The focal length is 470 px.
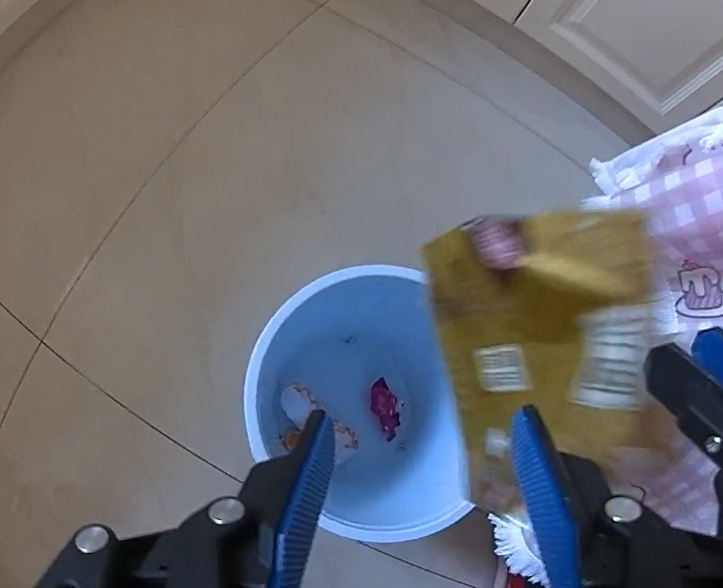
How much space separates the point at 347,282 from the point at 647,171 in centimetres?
27.0

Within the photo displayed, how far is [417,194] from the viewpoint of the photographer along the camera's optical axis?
756 mm

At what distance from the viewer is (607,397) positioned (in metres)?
0.145

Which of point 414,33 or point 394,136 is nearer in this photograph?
point 394,136

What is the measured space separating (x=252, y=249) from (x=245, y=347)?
0.471ft

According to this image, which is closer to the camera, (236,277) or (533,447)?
(533,447)

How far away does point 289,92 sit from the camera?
2.488ft

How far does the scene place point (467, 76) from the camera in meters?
0.850

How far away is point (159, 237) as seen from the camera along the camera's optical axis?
0.652m

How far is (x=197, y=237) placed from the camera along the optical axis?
0.664 meters

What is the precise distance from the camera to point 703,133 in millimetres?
254

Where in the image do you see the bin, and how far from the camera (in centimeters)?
(265, 357), 39.7 centimeters

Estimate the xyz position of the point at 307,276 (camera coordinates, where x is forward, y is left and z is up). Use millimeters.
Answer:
(683, 78, 25)

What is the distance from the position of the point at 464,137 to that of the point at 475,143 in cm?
2.4

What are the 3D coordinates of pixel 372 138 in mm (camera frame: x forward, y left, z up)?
(767, -15, 262)

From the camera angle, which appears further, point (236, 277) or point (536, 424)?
point (236, 277)

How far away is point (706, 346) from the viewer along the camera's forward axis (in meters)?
0.126

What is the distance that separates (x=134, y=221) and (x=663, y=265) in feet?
2.212
